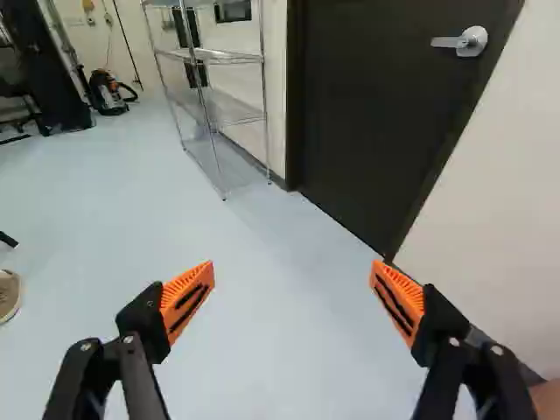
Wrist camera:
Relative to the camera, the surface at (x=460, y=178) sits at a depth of six hundred sixty-six millimetres.
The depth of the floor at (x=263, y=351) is seven hundred ninety-eight millimetres.
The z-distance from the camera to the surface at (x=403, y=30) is seven hundred seven millimetres.
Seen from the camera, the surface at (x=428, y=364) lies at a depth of one hundred nine millimetres.
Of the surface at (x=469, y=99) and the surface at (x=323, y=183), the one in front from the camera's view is the surface at (x=469, y=99).
